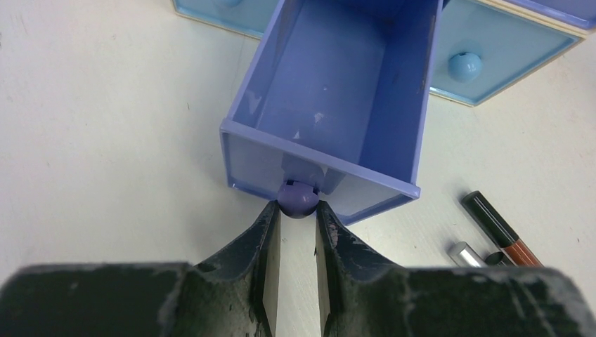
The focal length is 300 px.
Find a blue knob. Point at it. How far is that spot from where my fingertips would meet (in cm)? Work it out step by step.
Where the fingertips would meet: at (298, 207), depth ≈ 14.9 cm
Blue knob: at (464, 62), depth ≈ 18.7 cm
Ahead = object depth - fingertip depth = 18.7 - 14.9 = 3.8 cm
Right of the fingertips ≈ 10.2 cm
Down from the fingertips ≈ -8.5 cm
Distance = sqrt(ahead^2 + right^2 + down^2) = sqrt(3.8^2 + 10.2^2 + (-8.5)^2) = 13.8 cm
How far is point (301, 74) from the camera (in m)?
0.21
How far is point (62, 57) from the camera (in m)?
0.18
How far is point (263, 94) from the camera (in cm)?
18.2
